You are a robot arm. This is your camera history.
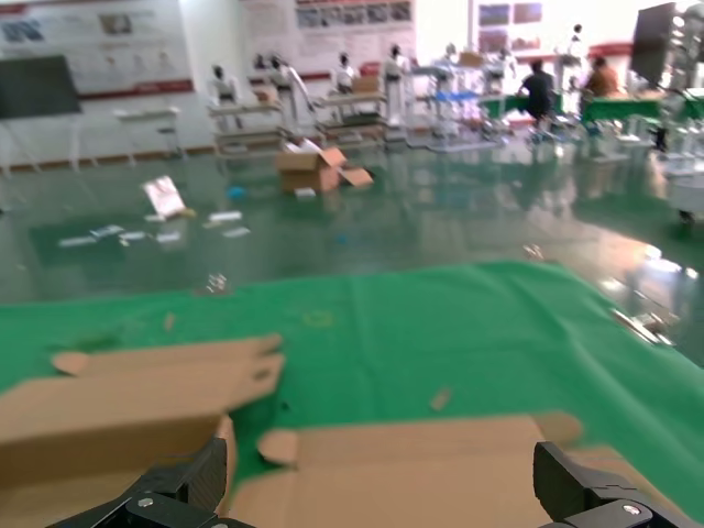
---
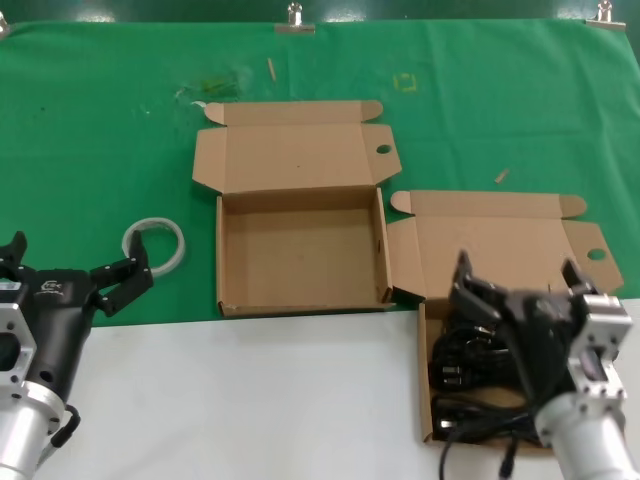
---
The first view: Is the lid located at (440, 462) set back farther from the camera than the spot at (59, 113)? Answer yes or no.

no

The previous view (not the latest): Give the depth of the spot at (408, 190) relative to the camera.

4.53 m

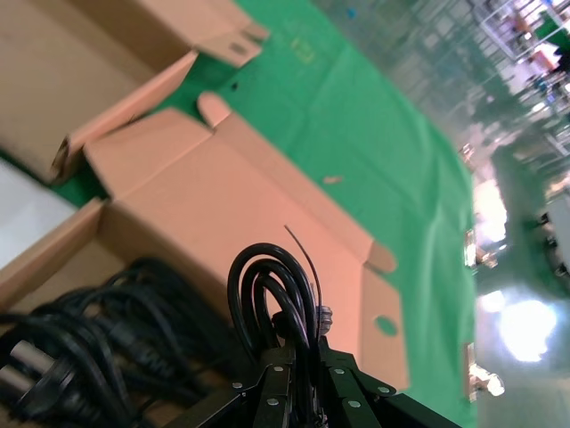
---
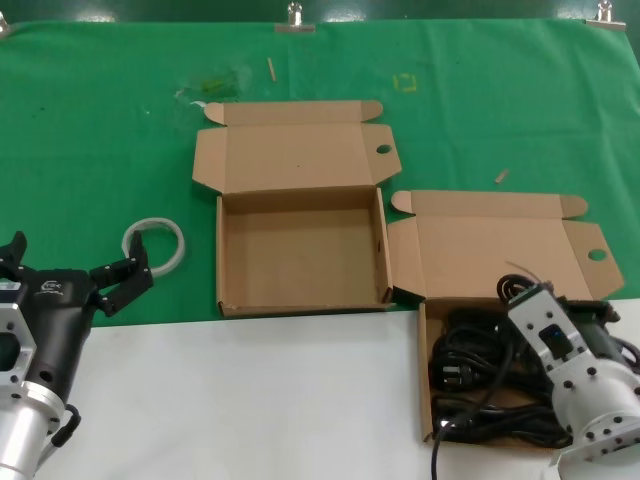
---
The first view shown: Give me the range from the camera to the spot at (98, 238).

3.63 m

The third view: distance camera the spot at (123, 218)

0.24 m

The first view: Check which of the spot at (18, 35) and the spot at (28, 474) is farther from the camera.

the spot at (18, 35)

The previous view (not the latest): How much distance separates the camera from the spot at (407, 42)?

3.30 m

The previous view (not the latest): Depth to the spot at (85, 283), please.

0.24 m

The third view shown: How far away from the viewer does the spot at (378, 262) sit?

0.43 m

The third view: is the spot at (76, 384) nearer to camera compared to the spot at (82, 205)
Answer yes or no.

yes

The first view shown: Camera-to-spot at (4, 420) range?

0.44 m

